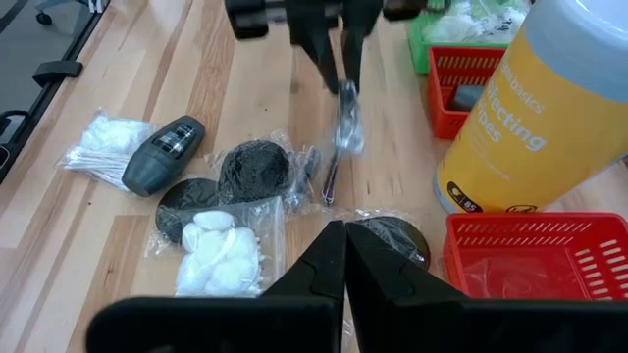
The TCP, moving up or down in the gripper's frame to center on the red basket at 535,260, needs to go 5 inches down.
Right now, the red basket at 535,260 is 11 inches from the gripper tips.
